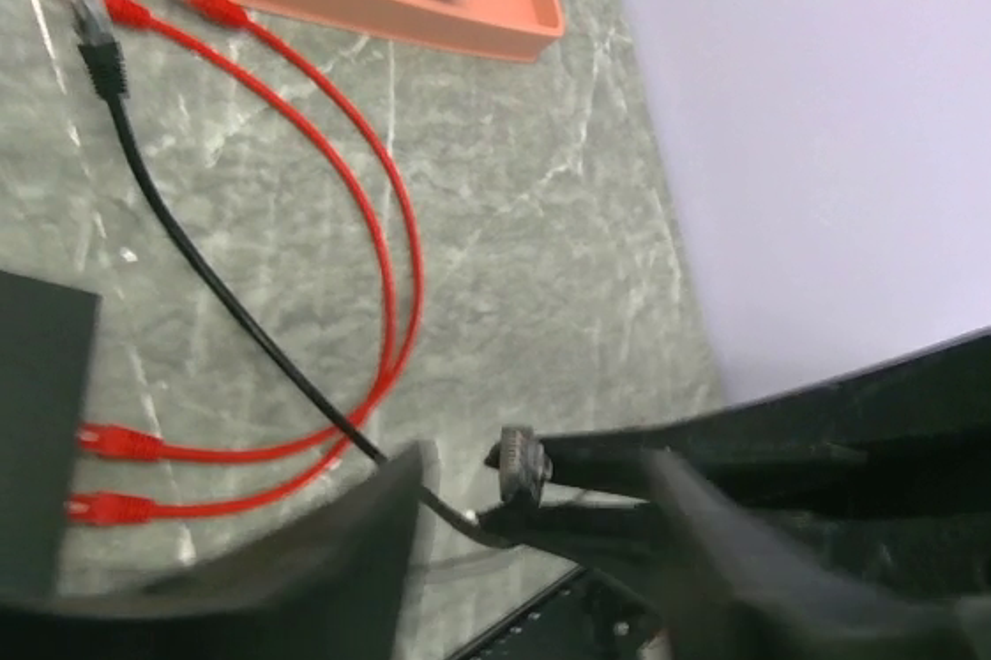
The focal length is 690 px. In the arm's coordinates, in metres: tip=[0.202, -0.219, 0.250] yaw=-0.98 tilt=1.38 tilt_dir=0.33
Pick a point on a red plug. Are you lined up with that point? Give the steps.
Red plug: pixel (103, 507)
Where the gripper would land if lowered vertically: (499, 467)
Error right in the picture ~ -0.006 m
Error up in the picture ~ 0.011 m, after correcting for the viewing angle (in raw pixels, the point is below the landing spot)
Picture right, in the arm's axes = (cos(yaw), sin(yaw)) = (cos(-0.98), sin(-0.98)) = (0.557, -0.830)
Picture up, in the arm's axes = (-sin(yaw), cos(yaw)) = (0.830, 0.557)
Move = error right * picture right + error up * picture up = -0.006 * (0.557, -0.830) + 0.011 * (0.830, 0.557) = (0.006, 0.011) m
Target = tip + move = (0.202, -0.219) + (0.006, 0.011) = (0.208, -0.208) m
Length of the move = sqrt(0.006**2 + 0.011**2) = 0.013 m
Lined up (within 0.02 m)? 0.013 < 0.02, so yes
